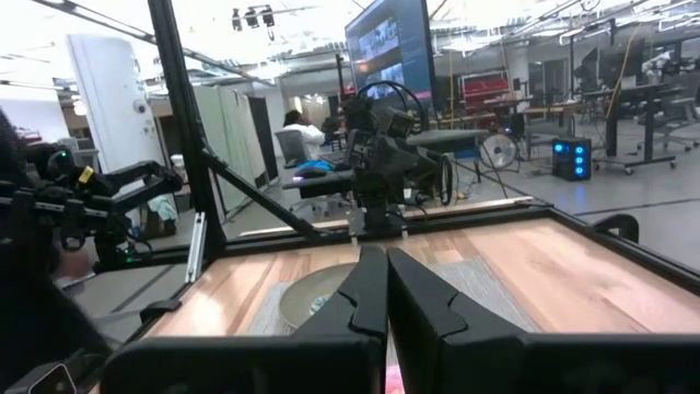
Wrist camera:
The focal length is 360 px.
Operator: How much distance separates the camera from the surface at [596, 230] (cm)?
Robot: 60 cm
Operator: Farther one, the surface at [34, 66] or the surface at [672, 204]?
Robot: the surface at [34, 66]
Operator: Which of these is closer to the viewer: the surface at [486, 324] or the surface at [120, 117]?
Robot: the surface at [486, 324]
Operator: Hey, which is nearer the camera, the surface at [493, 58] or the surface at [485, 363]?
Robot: the surface at [485, 363]
